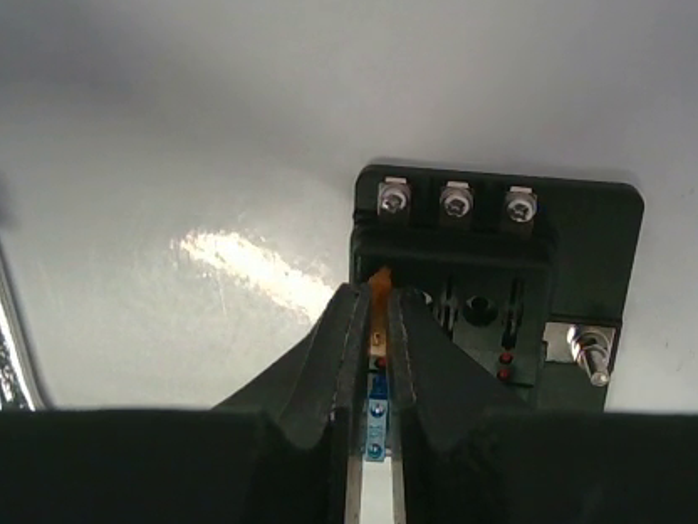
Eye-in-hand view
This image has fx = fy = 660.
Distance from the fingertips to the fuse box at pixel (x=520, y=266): 37 millimetres.
